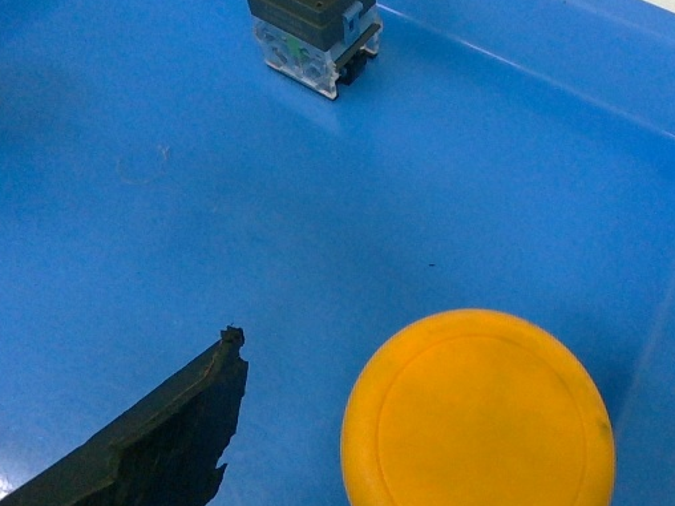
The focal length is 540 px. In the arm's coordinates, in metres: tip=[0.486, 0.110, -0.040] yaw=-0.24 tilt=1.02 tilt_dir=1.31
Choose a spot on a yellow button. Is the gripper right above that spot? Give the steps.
Yellow button: pixel (476, 425)
Where the gripper would land: (458, 359)
Offset right in the picture: about 0.000 m
Offset up in the picture: about -0.016 m
Picture right, in the arm's axes = (cos(yaw), sin(yaw)) = (cos(-0.24), sin(-0.24)) = (0.971, -0.238)
Picture up, in the arm's axes = (-sin(yaw), cos(yaw)) = (0.238, 0.971)
Move = offset right * picture right + offset up * picture up = 0.000 * (0.971, -0.238) + (-0.016) * (0.238, 0.971) = (-0.004, -0.016) m
New position = tip + move = (0.486, 0.110) + (-0.004, -0.016) = (0.482, 0.094) m
Length of the move = sqrt((-0.004)^2 + (-0.016)^2) = 0.016 m
Lined up (within 0.02 m)? 0.016 < 0.02, so yes
